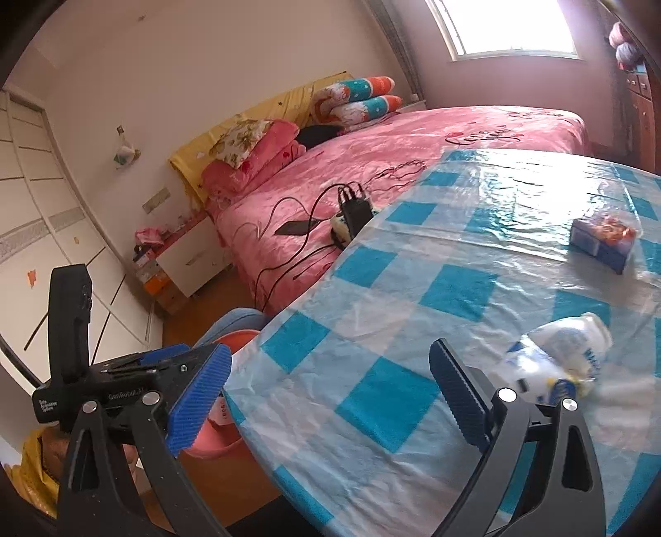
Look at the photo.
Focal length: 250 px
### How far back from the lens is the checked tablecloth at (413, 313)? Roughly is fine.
about 8 inches

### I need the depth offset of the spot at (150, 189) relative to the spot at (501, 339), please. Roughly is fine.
about 56 inches

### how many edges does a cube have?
a cube has twelve edges.

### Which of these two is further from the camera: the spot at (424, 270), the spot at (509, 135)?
the spot at (509, 135)

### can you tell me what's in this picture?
it's a bedroom with a pink-covered bed and a table with a few items on it, seen past black gripper jaws in the foreground.

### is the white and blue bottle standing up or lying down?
lying on its side

